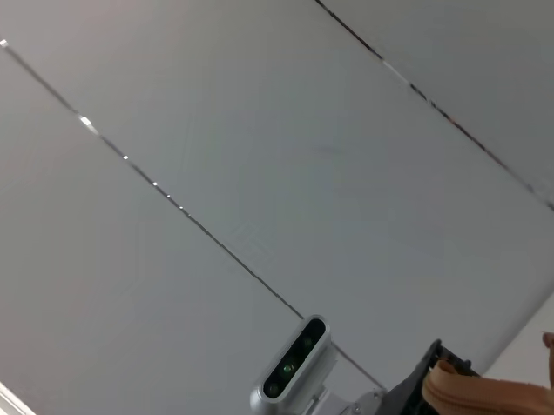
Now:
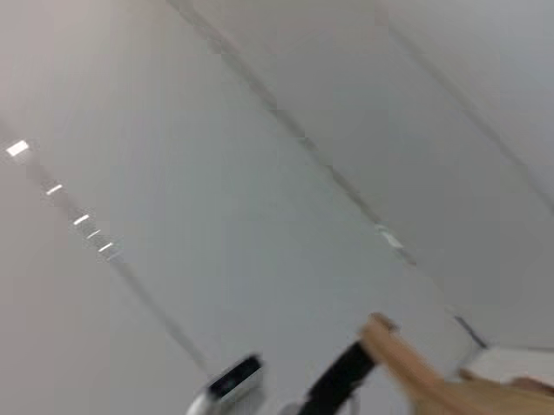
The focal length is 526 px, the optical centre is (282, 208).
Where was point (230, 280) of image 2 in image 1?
[314, 207]
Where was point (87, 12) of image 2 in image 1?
out of view
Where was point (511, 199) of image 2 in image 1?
out of view
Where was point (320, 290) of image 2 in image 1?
[414, 206]
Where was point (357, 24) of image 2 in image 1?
out of view
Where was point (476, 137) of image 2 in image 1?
out of view
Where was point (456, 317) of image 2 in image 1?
out of view
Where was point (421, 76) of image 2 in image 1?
out of view
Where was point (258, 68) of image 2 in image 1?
out of view
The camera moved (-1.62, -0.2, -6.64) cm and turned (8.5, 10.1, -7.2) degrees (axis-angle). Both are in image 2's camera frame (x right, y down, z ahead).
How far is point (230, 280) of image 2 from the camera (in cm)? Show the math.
Match in image 1: (314, 207)
Lens distortion: small
Without the rotation = (314, 207) rotated by (-8.5, -10.1, 7.2) degrees = (216, 284)
Parallax in x = 216 - 230 = -14 px
Pixels from centre = 216 - 282 = -66 px
Depth = (focal length * move right - pixels from centre * move ahead) / parallax = (526 * (-1.62) - (-66) * (-6.64)) / (-14) = (-852.12 - 438.24) / (-14) = -1290.36 / (-14) = 92.2 cm
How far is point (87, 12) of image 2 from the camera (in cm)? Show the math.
Match in image 1: out of view, so can't triangulate
Estimated depth ~ 93.9 cm
